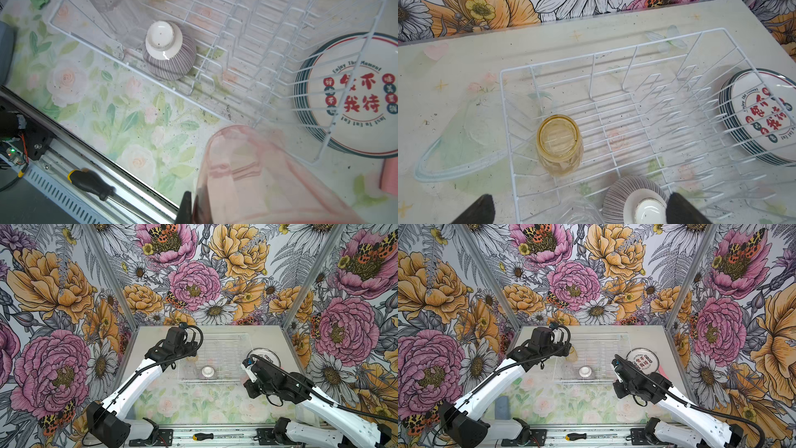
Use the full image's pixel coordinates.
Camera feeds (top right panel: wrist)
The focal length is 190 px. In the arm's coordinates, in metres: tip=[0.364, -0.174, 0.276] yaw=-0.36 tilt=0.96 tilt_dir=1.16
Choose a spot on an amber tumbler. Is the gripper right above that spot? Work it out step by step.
Amber tumbler: pixel (558, 142)
Going straight down, the gripper lands at: (571, 207)
Offset right in the picture ≈ -0.019 m
Offset up in the picture ≈ 0.073 m
Picture right, in the arm's axes = (cos(yaw), sin(yaw)) = (cos(-0.36), sin(-0.36)) = (0.936, -0.352)
Picture up, in the arm's axes = (-sin(yaw), cos(yaw)) = (0.352, 0.936)
Move = offset right · picture right + offset up · picture up = -0.019 · (0.936, -0.352) + 0.073 · (0.352, 0.936) = (0.008, 0.075) m
Goal = tip + move = (0.364, -0.174) + (0.008, 0.075) = (0.372, -0.099) m
Length of the move = √(0.008² + 0.075²) = 0.075 m
Lined up (within 0.02 m)? 0.075 ≥ 0.02, so no
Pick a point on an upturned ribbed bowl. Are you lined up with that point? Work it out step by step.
Upturned ribbed bowl: pixel (637, 217)
Going straight down, the gripper lands at: (571, 207)
Offset right in the picture ≈ 0.090 m
Offset up in the picture ≈ -0.012 m
Picture right, in the arm's axes = (cos(yaw), sin(yaw)) = (cos(-0.36), sin(-0.36)) = (0.936, -0.352)
Picture up, in the arm's axes = (-sin(yaw), cos(yaw)) = (0.352, 0.936)
Move = offset right · picture right + offset up · picture up = 0.090 · (0.936, -0.352) + (-0.012) · (0.352, 0.936) = (0.080, -0.043) m
Goal = tip + move = (0.364, -0.174) + (0.080, -0.043) = (0.444, -0.217) m
Length of the move = √(0.080² + (-0.043)²) = 0.091 m
Lined up (within 0.02 m)? 0.091 ≥ 0.02, so no
